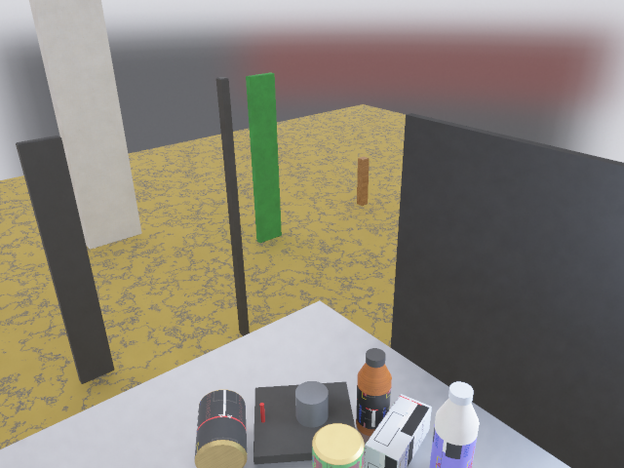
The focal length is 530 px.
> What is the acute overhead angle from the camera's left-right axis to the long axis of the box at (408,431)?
roughly 57 deg
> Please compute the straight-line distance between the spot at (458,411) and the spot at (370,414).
roughly 17.2 cm
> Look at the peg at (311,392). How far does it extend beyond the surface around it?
roughly 4.8 cm
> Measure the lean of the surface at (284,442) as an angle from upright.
roughly 90 deg
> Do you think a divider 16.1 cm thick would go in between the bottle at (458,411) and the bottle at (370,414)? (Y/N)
N
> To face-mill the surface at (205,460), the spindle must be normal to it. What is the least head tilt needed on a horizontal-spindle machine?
roughly 0 deg
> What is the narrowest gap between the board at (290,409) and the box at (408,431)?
roughly 1.6 cm
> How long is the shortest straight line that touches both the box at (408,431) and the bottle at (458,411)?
roughly 3.1 cm
